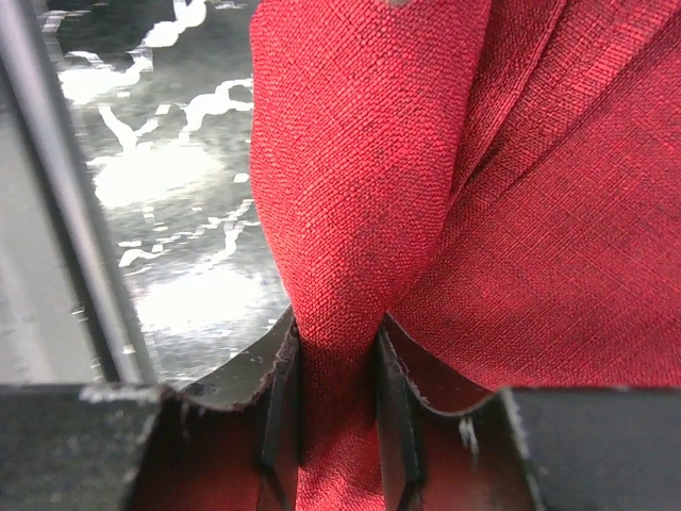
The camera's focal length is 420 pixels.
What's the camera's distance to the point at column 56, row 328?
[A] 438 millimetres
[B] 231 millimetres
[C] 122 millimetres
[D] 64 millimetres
[B]
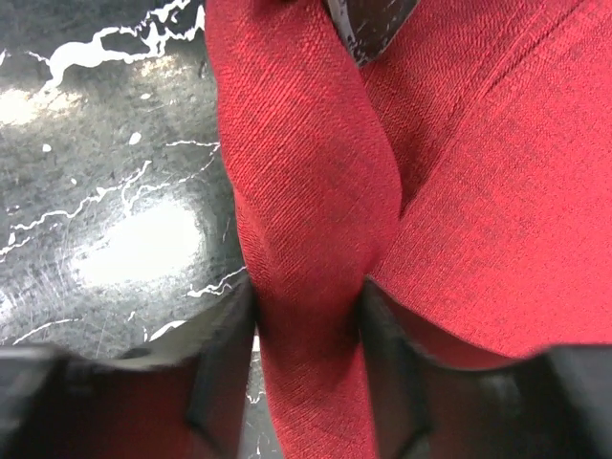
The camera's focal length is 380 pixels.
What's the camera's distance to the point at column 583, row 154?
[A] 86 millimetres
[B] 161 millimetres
[B]
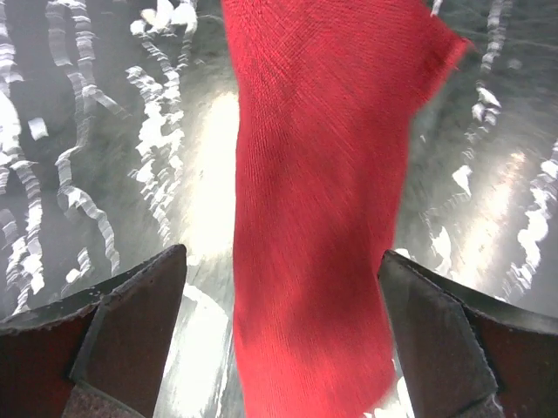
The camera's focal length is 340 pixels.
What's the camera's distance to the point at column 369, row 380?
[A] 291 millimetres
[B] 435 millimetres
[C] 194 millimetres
[C]
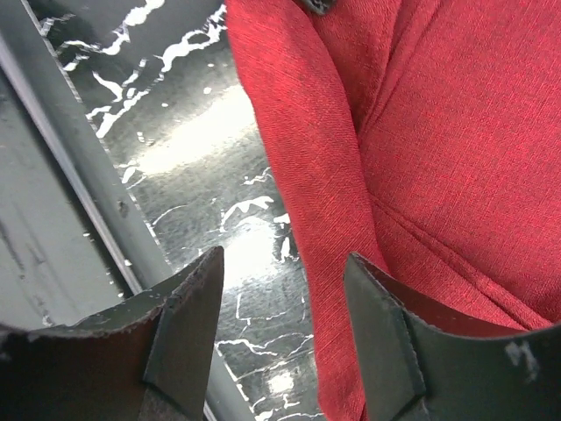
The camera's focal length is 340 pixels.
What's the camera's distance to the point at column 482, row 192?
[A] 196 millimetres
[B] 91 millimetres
[A]
